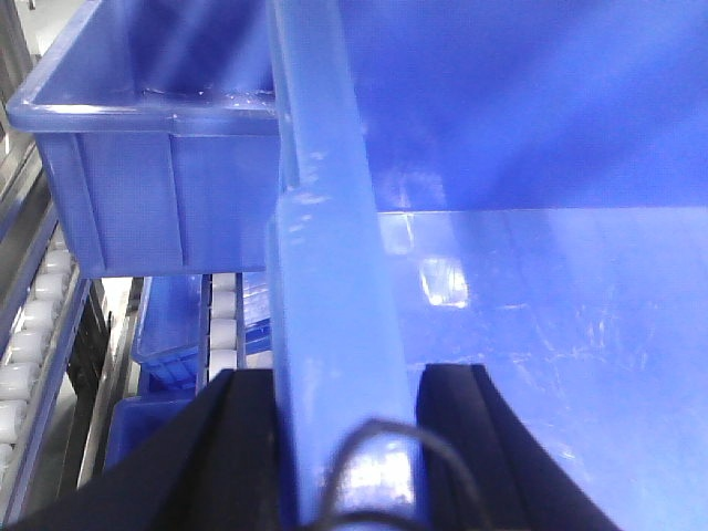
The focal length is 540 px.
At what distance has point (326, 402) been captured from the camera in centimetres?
9.4

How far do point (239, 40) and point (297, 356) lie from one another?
0.690 metres

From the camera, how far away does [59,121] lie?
0.378m

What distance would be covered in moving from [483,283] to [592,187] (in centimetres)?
9.1

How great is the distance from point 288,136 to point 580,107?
194 mm

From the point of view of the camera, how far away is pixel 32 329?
1.632 feet

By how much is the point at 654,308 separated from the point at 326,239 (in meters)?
0.280

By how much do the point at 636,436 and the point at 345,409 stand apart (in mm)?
246

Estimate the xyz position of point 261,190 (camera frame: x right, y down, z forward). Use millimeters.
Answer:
(-63, -41, 435)

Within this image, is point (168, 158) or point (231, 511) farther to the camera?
point (168, 158)

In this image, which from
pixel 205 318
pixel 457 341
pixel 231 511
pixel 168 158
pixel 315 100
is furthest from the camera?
pixel 205 318

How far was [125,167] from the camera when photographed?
0.415 metres

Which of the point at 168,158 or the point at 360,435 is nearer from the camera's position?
the point at 360,435

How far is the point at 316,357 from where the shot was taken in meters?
0.099

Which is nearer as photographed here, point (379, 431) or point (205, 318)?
point (379, 431)

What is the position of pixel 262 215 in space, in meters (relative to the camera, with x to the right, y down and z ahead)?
(-0.064, -0.022, 0.454)

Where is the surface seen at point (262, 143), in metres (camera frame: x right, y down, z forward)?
(-0.057, -0.073, 0.404)

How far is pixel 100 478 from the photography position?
0.244 ft

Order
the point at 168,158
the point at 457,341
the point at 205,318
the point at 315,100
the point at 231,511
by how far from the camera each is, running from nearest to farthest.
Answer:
1. the point at 231,511
2. the point at 315,100
3. the point at 457,341
4. the point at 168,158
5. the point at 205,318

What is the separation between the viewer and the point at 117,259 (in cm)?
48.4

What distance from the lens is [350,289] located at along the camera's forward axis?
112 millimetres

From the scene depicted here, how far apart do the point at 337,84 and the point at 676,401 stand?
25.8 centimetres

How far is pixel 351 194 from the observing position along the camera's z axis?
0.398 ft
